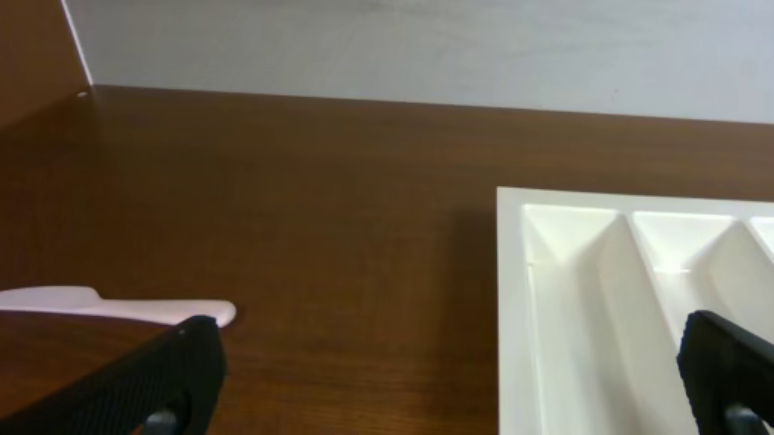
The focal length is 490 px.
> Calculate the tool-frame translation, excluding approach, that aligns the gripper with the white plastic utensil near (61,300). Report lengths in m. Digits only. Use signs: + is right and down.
[-0.265, 0.148]
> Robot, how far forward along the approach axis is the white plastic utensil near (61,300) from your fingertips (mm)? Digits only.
178
